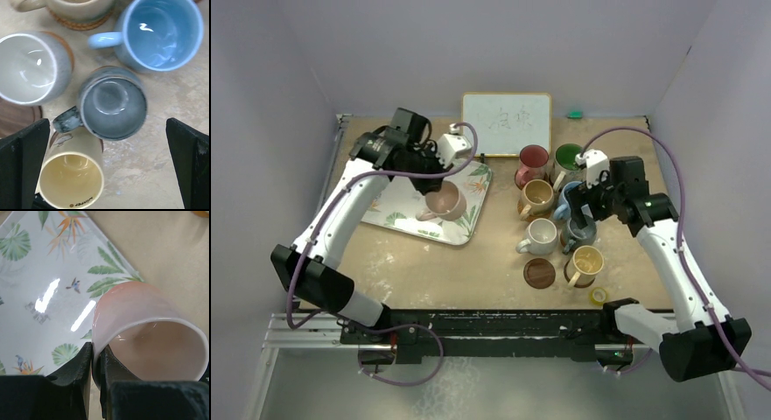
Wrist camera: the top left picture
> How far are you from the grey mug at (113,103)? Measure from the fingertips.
6.5 in
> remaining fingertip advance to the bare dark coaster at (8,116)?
3.8 in
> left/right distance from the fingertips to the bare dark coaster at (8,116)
Left 6.3 in
